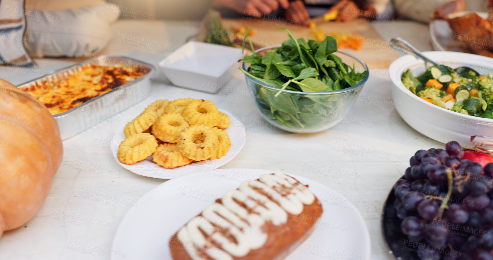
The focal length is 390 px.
How far into the scene is the foil baking tray, counting from the camera (centimeters)? Round it. Say it as you would aloud.
=> seventy-five centimetres
I want the one farther from the camera, the glass bowl at (306, 102) or the metal serving spoon.
=> the metal serving spoon
